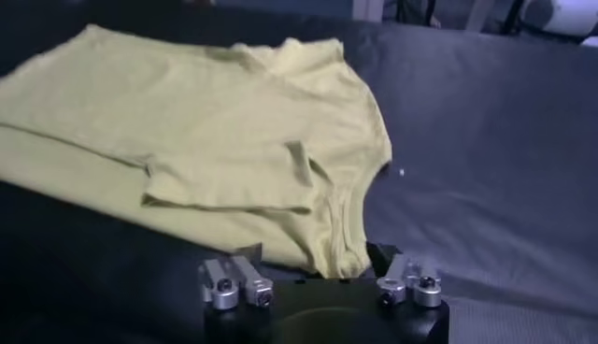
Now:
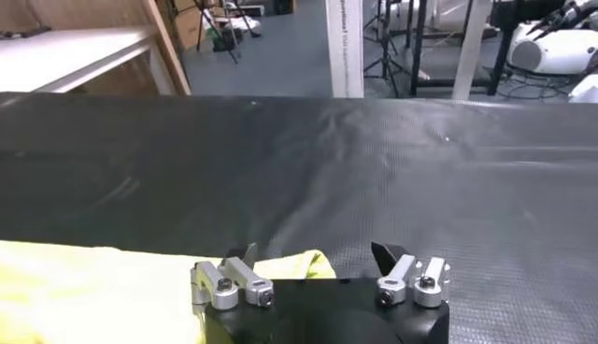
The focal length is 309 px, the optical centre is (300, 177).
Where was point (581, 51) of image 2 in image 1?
[590, 13]
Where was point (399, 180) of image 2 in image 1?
[417, 80]
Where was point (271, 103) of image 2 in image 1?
[317, 20]
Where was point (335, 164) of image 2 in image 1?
[372, 67]
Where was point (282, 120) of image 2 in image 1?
[329, 33]
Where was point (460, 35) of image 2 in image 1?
out of view
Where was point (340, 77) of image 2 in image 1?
[361, 10]
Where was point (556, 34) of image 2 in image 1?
out of view
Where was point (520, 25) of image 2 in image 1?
out of view
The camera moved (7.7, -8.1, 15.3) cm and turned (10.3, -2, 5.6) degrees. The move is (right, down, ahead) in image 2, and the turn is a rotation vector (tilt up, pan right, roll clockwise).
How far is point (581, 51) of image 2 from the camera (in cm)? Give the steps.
Same point in image 1: (590, 13)
Lens distortion: small
With the camera's turn undone = (590, 13) rotated by (-10.3, 2, -5.6) degrees = (572, 49)
Shift in x = 572 - 581 = -9 px, too small to triangulate
Estimated depth ~ 195.1 cm
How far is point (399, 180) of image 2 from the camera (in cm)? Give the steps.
Same point in image 1: (417, 80)
Lens distortion: small
With the camera's turn undone = (417, 80) rotated by (-10.3, 2, -5.6) degrees = (417, 126)
Shift in y = 126 - 180 = -54 px
Pixels from centre = 126 - 177 = -51 px
Depth = (focal length * move down - pixels from centre * move ahead) / shift = (309 * (-8.1) - (-51) * 15.3) / (-54) = (-2502.9 - (-780.3)) / (-54) = -1722.6 / (-54) = 31.9 cm
